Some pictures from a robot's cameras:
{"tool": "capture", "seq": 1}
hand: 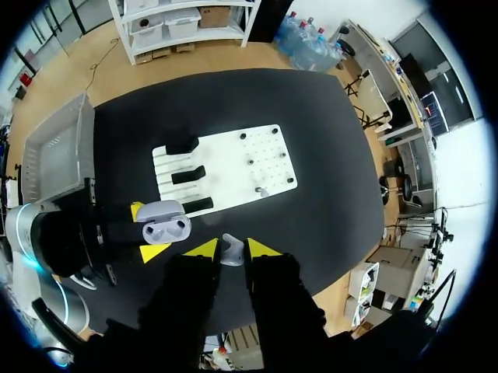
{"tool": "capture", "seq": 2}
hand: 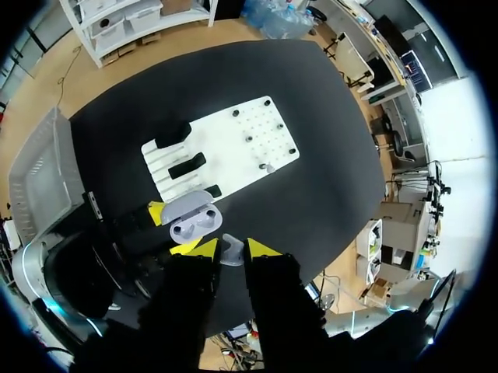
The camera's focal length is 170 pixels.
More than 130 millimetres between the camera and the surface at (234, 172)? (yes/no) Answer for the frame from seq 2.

Yes.

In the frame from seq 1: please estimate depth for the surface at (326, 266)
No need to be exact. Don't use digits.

Three hundred sixty-five millimetres.

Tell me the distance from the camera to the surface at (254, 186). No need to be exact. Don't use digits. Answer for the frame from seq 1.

Three hundred forty-five millimetres.

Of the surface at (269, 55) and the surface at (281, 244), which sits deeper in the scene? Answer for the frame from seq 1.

The surface at (269, 55).

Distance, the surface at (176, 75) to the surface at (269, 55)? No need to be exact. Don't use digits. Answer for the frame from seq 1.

Nine hundred sixty-nine millimetres.

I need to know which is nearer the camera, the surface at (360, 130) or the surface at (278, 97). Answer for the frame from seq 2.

The surface at (278, 97).

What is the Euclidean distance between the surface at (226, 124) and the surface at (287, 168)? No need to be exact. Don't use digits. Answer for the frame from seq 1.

One hundred seventy millimetres.

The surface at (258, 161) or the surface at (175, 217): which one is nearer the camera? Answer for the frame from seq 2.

The surface at (175, 217).

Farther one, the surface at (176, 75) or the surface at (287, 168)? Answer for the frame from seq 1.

The surface at (176, 75).

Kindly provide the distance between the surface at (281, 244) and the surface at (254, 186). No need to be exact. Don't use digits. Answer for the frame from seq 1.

One hundred fifty millimetres.

